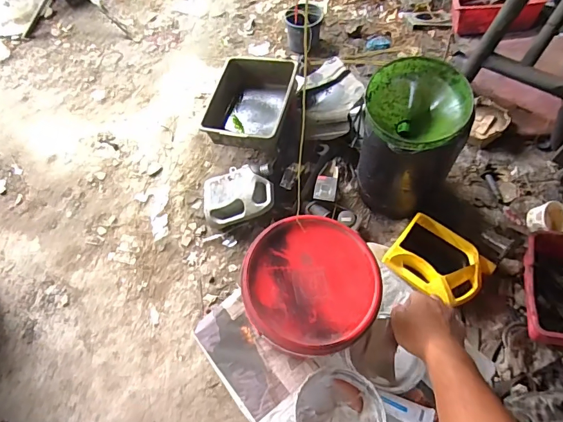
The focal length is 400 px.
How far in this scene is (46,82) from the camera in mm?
1967

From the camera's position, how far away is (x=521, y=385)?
128.3cm

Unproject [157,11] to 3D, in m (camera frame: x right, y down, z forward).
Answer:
(-0.685, -1.096, 2.173)

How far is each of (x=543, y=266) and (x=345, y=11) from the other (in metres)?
1.509

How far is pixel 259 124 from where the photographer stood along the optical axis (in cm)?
158.6

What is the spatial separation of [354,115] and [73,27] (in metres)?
1.656

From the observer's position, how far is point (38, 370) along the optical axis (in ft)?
4.553

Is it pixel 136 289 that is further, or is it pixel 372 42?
pixel 372 42

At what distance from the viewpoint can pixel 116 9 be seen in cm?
217.3

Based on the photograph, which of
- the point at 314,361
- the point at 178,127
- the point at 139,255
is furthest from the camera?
the point at 178,127

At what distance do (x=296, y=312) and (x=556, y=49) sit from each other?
1859mm

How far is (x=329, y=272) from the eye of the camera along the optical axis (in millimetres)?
544

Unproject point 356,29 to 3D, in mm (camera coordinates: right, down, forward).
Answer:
(370, -902, 2026)

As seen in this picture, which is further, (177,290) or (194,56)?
(194,56)

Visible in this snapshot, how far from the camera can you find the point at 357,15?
6.847ft

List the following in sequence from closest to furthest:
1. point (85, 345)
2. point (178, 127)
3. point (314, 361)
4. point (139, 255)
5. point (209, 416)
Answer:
point (314, 361) → point (209, 416) → point (85, 345) → point (139, 255) → point (178, 127)

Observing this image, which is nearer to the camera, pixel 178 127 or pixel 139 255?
pixel 139 255

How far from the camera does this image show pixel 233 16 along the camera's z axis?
213.7 centimetres

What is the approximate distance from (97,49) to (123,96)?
369mm

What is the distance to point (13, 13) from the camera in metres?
2.199

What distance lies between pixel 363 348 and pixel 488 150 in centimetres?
123.6

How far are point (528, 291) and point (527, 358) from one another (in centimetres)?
20.9

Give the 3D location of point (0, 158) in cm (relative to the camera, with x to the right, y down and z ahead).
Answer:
(-129.9, -24.2, 177.5)
